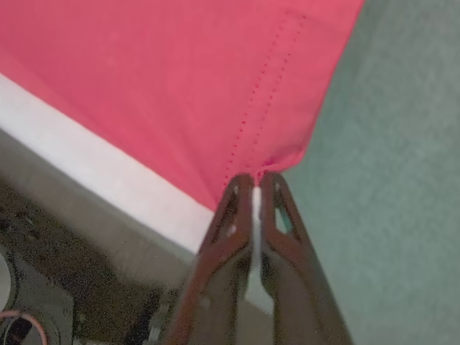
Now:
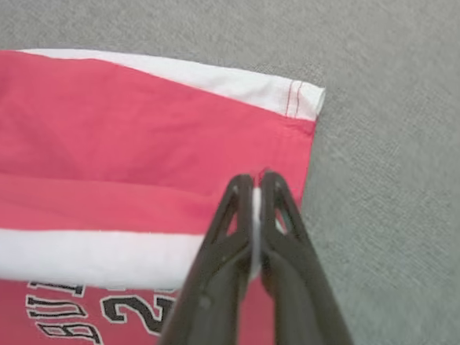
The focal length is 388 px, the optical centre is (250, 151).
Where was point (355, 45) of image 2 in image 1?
out of view
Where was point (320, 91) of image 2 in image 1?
out of view
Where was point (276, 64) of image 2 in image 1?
out of view
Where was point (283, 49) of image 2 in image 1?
out of view
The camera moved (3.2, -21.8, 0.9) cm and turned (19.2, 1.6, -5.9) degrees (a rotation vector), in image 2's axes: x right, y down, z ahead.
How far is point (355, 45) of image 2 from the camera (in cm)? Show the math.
In image 1: out of view, so can't triangulate
Depth ≈ 25.6 cm
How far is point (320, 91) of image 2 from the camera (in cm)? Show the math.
In image 1: out of view, so can't triangulate
Depth ≈ 23.1 cm
